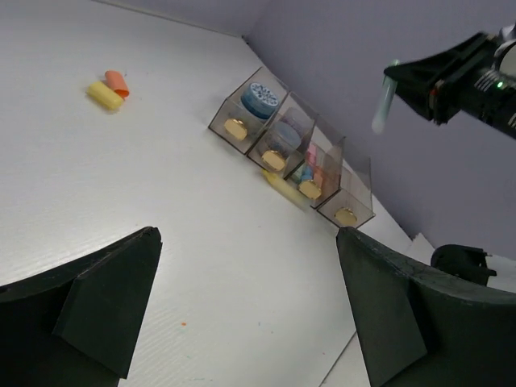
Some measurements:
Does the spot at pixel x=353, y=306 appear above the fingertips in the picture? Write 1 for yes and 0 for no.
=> 0.
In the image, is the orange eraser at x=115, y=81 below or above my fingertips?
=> Above.
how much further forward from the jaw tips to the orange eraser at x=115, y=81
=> Approx. 314 mm.
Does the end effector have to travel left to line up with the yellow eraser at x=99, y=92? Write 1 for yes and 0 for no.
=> 1
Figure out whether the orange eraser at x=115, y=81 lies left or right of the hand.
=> Left.
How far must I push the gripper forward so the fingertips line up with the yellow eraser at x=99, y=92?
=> Approx. 279 mm.
